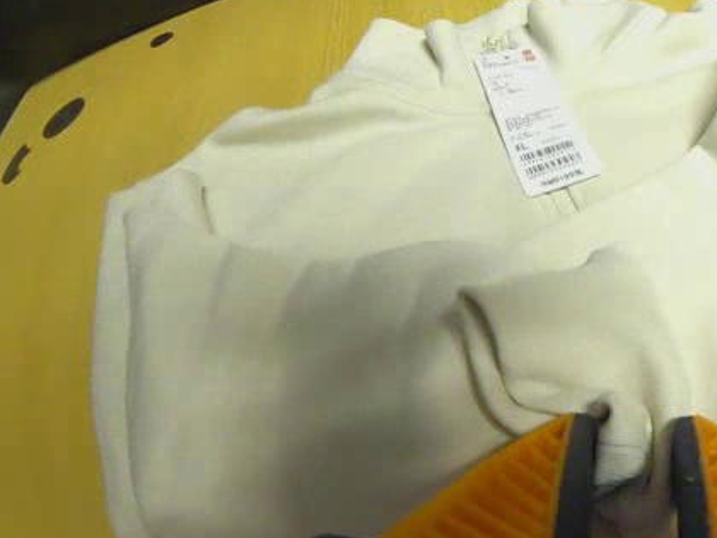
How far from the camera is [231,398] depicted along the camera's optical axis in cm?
21.6

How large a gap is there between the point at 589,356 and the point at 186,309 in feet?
0.58

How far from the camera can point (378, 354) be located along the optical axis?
0.20 meters

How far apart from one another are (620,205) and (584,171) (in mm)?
32

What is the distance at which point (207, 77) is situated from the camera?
1.374 ft

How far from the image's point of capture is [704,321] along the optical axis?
0.16 m

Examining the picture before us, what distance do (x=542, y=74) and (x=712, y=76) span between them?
0.10 meters

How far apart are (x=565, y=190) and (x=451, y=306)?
83 mm

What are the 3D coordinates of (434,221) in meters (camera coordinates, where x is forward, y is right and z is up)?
(0.239, 0.034, 0.024)

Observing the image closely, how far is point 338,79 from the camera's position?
1.035 ft

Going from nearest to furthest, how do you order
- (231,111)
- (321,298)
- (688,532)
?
(688,532) → (321,298) → (231,111)

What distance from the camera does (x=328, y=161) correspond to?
287 mm

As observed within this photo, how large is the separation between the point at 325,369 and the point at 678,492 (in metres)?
0.14

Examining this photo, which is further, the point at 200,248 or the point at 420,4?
the point at 420,4

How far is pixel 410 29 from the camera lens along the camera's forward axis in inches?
13.43

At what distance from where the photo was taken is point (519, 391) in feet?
0.53

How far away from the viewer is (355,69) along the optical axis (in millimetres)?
322

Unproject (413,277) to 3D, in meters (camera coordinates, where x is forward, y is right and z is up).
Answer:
(0.212, 0.021, -0.003)

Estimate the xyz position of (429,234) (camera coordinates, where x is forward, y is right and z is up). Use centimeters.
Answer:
(23.6, 3.1, 1.7)

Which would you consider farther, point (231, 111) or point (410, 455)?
point (231, 111)

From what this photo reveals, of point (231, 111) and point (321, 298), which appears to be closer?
point (321, 298)

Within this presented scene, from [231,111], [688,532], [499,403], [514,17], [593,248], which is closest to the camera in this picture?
[688,532]

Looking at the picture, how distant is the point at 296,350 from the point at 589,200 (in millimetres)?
142
